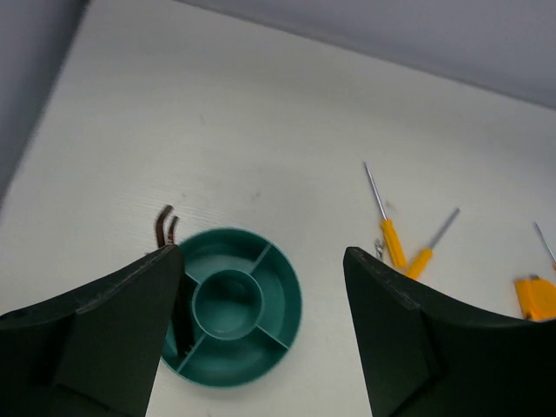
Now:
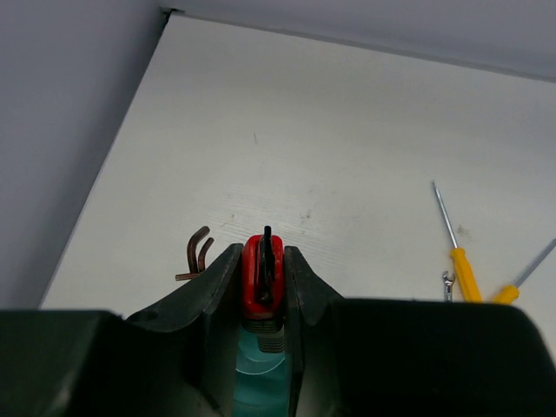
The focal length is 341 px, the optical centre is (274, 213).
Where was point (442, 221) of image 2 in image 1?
[373, 196]
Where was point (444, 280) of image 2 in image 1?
[376, 247]
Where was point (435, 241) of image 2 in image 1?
[368, 214]
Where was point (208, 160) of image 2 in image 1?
[154, 140]
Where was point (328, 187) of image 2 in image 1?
[275, 167]
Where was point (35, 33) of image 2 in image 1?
out of view
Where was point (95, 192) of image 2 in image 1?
[26, 173]
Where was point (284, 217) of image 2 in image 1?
[235, 196]
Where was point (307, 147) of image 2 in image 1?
[254, 129]
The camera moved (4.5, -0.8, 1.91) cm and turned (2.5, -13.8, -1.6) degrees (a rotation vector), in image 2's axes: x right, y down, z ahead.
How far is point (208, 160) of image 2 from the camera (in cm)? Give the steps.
Same point in image 1: (154, 140)
Lens distortion: small
With the camera's turn undone = (154, 140) rotated by (-2.5, 13.8, 1.6) degrees = (243, 157)
Disparity in x = 243 − 208 = 35 px
Pixels from centre = 243 − 274 = -31 px
Depth = (focal length × move right − pixels from centre × move ahead) ÷ disparity = (341 × 4.5 − (-31) × 1.91) ÷ 35 = (1534.5 − (-59.21)) ÷ 35 = 1593.71 ÷ 35 = 45.5 cm
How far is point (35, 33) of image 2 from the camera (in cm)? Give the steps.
Same point in image 1: out of view, so can't triangulate
Depth by eye ≈ 36.8 cm
